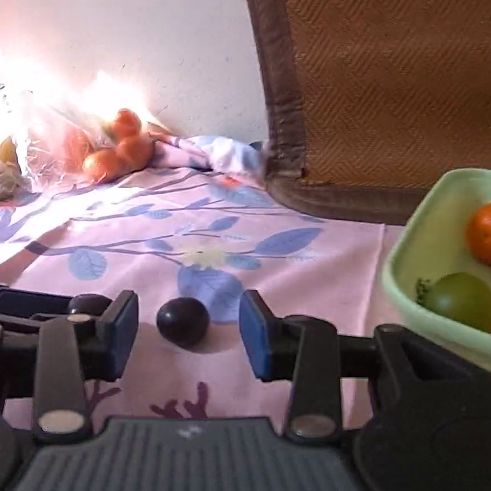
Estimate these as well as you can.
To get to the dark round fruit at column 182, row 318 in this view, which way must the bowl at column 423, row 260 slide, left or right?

left

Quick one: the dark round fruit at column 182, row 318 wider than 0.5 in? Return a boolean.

true

